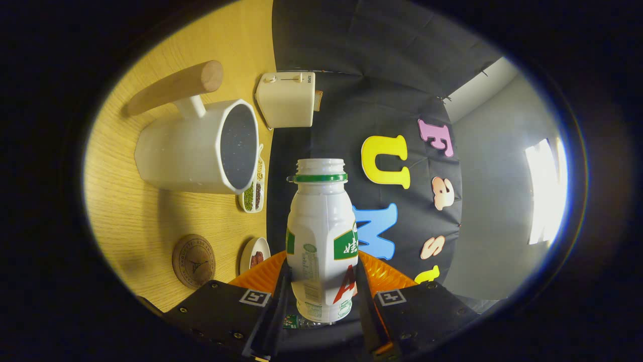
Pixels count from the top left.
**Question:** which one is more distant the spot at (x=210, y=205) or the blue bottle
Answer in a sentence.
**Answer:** This image doesn't seem to have a blue bottle in it.

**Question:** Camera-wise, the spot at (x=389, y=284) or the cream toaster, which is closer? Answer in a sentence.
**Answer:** The spot at (x=389, y=284) is the nearer one.

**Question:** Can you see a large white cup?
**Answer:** yes

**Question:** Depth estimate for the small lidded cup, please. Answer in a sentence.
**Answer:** I don't see a small lidded cup.

